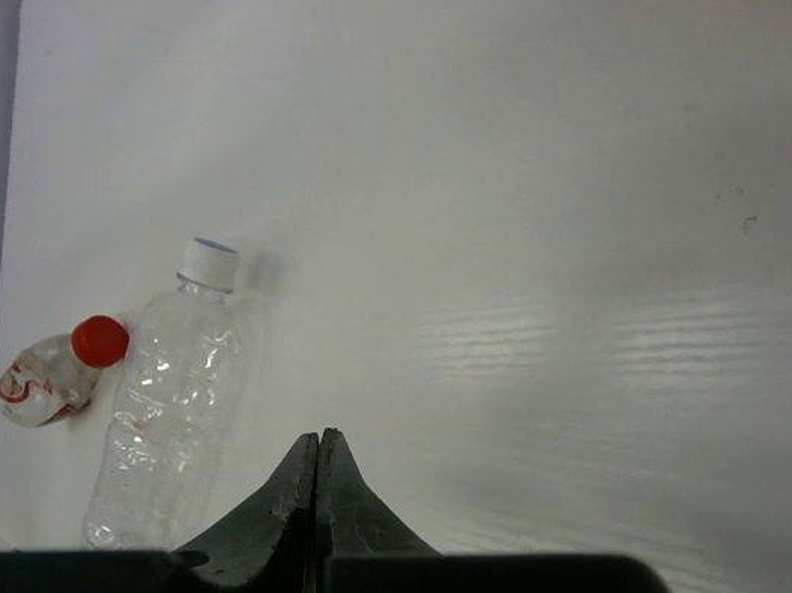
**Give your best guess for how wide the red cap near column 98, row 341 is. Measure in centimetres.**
3.9 cm

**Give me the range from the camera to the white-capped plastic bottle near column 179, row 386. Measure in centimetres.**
36.9 cm

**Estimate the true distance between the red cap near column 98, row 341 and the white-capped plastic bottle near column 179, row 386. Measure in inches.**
4.8 in

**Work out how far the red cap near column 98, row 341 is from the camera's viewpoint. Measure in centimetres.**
45.2 cm

